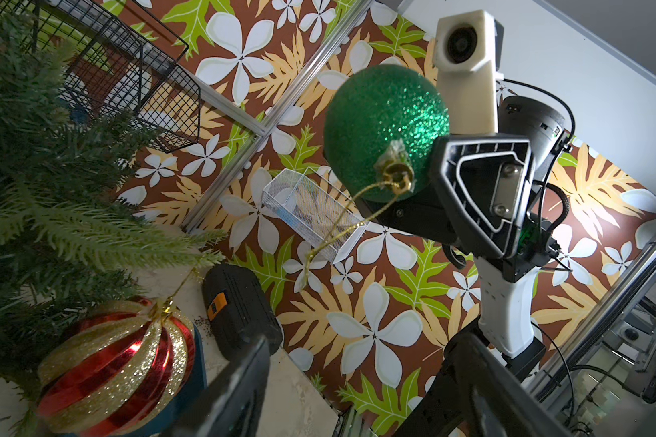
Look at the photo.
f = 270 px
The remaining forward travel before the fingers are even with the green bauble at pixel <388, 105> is 44 millimetres.
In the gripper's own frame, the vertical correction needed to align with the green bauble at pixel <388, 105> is 71 millimetres up.
